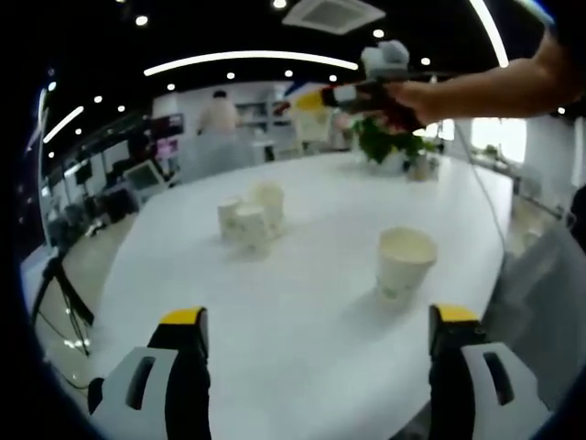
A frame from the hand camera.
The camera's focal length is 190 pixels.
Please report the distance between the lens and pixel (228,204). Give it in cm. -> 34.4 cm
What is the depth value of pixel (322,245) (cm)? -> 36.5 cm
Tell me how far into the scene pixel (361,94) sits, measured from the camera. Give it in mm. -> 232 mm
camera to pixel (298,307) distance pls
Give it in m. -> 0.241 m
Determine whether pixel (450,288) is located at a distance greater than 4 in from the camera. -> yes
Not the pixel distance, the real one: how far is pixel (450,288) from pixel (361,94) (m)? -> 0.321 m
